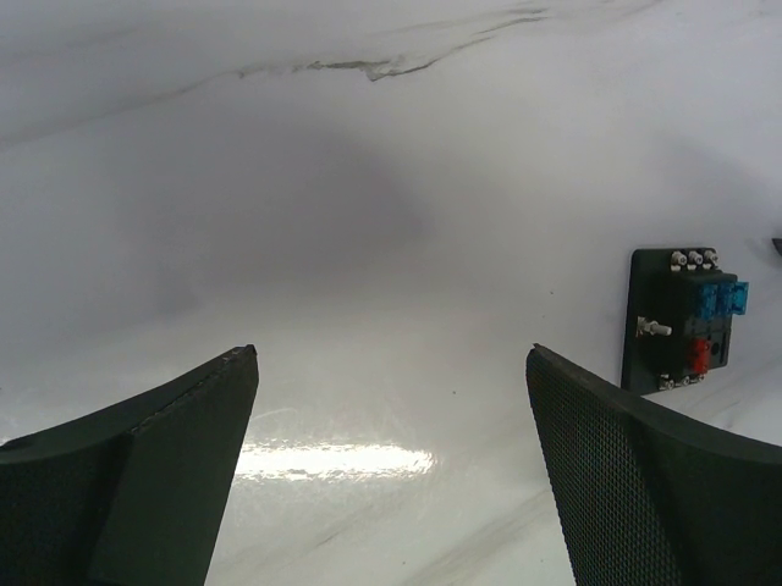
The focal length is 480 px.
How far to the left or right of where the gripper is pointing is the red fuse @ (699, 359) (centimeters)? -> 17.6 cm right.
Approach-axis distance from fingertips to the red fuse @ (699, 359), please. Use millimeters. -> 57 mm.
